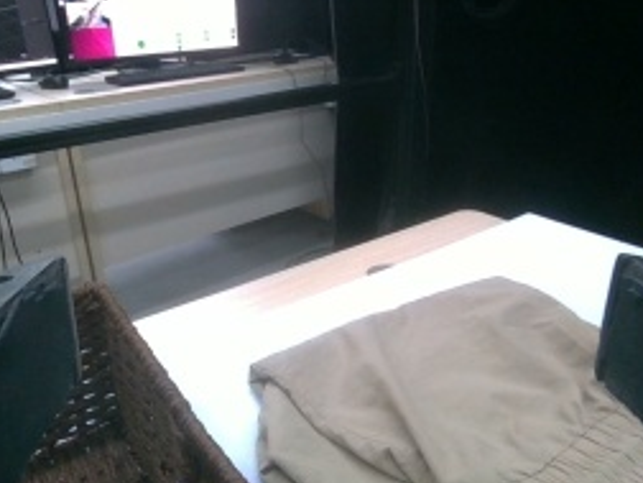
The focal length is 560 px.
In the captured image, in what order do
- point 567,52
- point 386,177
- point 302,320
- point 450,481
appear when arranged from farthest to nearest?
point 386,177 → point 567,52 → point 302,320 → point 450,481

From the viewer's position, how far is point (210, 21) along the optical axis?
1860mm

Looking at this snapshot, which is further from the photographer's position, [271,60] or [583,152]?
[271,60]

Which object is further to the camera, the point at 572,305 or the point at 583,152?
the point at 583,152

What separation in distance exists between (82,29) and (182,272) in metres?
0.846

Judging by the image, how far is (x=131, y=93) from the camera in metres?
1.454

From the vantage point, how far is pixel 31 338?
78 millimetres

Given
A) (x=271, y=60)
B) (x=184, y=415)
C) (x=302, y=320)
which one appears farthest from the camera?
(x=271, y=60)

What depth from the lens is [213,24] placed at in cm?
186.9

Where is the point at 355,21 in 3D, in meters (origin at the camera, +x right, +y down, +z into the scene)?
(0.088, -0.583, 1.482)

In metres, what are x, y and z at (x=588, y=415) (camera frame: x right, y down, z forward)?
(0.179, 0.117, 0.386)

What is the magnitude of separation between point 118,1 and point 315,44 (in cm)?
73.3

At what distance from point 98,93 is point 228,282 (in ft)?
2.438

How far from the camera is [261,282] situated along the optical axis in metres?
0.650

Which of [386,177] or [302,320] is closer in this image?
[302,320]

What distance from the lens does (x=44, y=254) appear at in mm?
1434

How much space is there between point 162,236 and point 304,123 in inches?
24.42

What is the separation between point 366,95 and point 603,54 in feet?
1.964

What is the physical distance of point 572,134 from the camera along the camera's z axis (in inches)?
51.19

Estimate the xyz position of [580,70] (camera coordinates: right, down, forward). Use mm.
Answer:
(561, -373, 1246)

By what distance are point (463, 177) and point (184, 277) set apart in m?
0.974

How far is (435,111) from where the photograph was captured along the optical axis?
5.405 feet

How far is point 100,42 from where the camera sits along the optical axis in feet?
5.484
